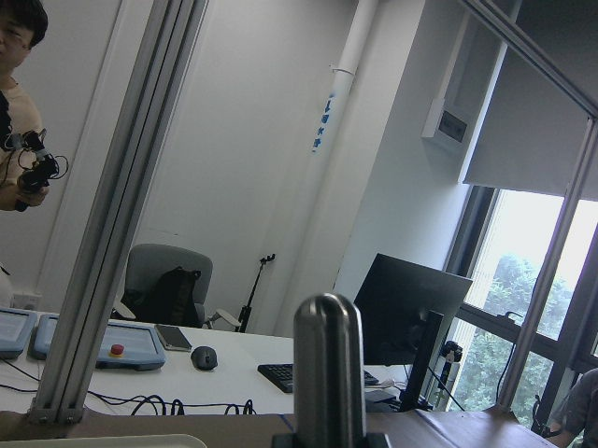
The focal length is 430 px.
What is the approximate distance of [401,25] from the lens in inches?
99.00

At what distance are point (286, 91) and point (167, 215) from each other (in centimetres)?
111.1

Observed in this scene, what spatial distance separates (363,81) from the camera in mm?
2670

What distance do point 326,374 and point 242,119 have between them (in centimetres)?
273.8

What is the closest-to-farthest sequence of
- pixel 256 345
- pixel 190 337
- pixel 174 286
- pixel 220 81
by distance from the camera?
pixel 190 337
pixel 256 345
pixel 174 286
pixel 220 81

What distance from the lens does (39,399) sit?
596 millimetres

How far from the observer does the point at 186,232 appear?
2.710 metres

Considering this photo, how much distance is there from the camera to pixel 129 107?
1.930ft

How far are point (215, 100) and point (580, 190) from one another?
2.018 meters

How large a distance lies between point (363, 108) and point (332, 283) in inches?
41.86

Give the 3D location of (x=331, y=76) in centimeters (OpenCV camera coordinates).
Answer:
(21.4, -101.4, 292.4)

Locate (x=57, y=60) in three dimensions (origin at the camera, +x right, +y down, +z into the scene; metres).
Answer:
(-1.214, -0.837, 2.173)

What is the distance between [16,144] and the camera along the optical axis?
110.0 centimetres

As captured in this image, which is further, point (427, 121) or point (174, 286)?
point (427, 121)

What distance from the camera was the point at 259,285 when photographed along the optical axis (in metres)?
3.026

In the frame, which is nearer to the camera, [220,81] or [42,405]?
[42,405]

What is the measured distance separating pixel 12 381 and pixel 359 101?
7.551 ft

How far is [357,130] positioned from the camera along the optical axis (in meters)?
2.623

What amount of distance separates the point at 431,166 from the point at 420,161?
0.112 metres

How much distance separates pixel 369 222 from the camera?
2.556 meters

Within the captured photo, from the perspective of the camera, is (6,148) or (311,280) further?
(311,280)

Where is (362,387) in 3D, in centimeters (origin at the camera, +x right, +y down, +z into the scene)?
(1.9, 5.0, 13.4)

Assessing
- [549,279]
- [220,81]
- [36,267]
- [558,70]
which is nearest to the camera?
[558,70]
